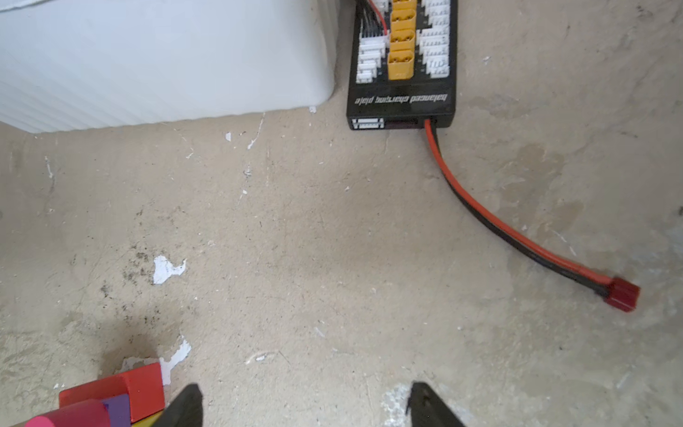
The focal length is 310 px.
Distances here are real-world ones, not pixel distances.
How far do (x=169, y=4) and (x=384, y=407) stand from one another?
0.748 ft

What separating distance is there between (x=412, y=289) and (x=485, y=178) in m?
0.079

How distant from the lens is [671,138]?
197mm

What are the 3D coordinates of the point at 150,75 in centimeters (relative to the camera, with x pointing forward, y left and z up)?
(18.9, 12.2, 8.2)

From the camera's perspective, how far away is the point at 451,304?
0.642ft

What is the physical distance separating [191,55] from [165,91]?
51 mm

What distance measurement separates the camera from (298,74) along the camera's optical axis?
192mm

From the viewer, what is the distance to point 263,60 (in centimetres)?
17.8

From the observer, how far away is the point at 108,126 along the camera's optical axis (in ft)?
0.849

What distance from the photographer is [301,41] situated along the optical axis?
0.550ft

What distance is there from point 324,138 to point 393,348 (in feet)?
0.461

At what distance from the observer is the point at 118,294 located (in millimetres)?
234

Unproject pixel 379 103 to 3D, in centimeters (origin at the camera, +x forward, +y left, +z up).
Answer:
(21.3, -2.4, 6.7)

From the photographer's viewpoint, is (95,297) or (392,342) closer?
(392,342)

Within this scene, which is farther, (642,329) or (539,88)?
(539,88)

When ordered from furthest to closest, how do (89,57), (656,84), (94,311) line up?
(94,311)
(656,84)
(89,57)

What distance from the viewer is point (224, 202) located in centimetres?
23.6

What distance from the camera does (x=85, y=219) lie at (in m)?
0.255

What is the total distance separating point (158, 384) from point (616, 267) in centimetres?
29.0

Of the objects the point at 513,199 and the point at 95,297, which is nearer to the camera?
the point at 513,199

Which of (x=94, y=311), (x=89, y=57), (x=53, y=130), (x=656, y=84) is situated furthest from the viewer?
(x=53, y=130)

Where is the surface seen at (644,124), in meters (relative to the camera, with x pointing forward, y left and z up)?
(0.201, -0.169, 0.047)

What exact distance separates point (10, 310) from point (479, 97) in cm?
41.8
